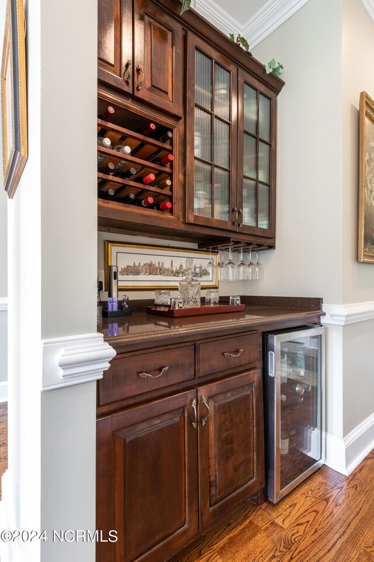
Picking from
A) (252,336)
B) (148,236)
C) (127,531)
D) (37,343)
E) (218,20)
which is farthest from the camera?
(218,20)

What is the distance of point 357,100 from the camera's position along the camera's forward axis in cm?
196

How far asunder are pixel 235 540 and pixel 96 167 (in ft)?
5.20

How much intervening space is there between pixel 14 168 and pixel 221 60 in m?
1.43

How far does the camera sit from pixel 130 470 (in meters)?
0.98

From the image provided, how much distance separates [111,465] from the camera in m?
0.92

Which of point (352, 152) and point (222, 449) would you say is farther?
point (352, 152)

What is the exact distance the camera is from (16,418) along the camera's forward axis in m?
1.07

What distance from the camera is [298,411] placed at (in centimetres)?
171

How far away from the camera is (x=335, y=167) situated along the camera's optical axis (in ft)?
6.00

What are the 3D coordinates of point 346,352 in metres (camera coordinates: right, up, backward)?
(1.01, -0.45, -1.86)

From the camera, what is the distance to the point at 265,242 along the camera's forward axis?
6.84ft

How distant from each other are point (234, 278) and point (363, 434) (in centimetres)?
135

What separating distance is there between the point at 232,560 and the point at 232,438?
0.45 m

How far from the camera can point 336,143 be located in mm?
1825

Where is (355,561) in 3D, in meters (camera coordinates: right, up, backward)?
(0.69, -1.14, -1.21)

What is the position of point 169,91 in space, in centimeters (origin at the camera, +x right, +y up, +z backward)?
(-9, 94, -146)

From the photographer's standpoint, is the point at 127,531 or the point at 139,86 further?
the point at 139,86

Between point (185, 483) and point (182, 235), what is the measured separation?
49.5 inches

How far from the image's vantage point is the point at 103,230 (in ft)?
5.25

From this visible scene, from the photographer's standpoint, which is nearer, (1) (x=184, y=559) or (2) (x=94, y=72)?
(2) (x=94, y=72)

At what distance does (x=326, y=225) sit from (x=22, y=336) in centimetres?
177

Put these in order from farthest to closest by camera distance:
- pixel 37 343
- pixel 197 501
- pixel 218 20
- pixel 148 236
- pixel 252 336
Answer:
1. pixel 218 20
2. pixel 148 236
3. pixel 252 336
4. pixel 197 501
5. pixel 37 343
